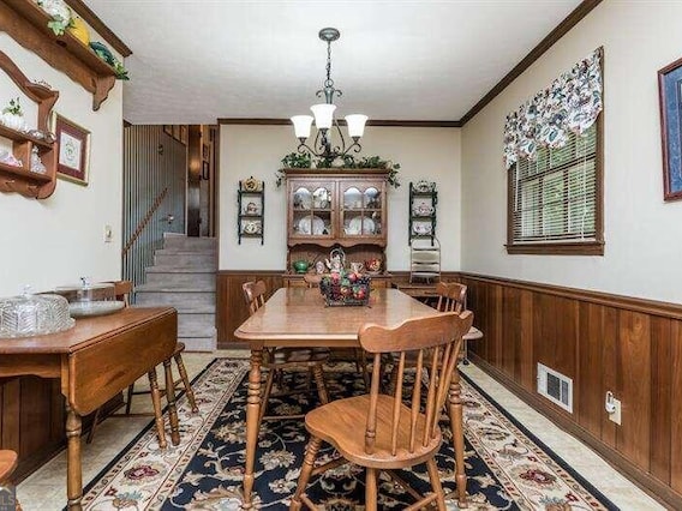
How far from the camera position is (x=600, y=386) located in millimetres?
2279

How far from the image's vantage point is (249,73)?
3.36 m

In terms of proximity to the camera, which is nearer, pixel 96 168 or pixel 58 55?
pixel 58 55

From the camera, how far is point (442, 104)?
4166mm

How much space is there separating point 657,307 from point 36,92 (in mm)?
3067

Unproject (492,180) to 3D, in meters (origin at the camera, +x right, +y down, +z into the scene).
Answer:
(1.38, -0.68, 3.86)

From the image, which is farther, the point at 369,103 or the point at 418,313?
the point at 369,103

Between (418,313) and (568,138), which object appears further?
(568,138)

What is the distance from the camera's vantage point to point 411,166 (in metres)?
4.73

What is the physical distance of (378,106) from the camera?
164 inches

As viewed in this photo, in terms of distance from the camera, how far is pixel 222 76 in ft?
11.2

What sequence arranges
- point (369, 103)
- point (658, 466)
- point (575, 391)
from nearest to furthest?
point (658, 466) < point (575, 391) < point (369, 103)

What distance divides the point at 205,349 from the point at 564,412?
3367mm

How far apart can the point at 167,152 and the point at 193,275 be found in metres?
2.54

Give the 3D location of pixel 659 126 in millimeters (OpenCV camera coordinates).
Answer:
(1414, -574, 1912)

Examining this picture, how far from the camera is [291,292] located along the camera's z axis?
3072 millimetres

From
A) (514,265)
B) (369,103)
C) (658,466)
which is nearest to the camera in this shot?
(658,466)

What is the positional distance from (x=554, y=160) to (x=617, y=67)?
0.71 metres

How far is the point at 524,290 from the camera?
3138mm

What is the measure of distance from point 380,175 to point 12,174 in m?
3.20

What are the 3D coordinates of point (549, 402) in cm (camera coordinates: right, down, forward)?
(134, 95, 275)

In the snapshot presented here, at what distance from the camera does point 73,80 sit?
2372 millimetres

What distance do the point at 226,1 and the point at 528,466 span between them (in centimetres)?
296
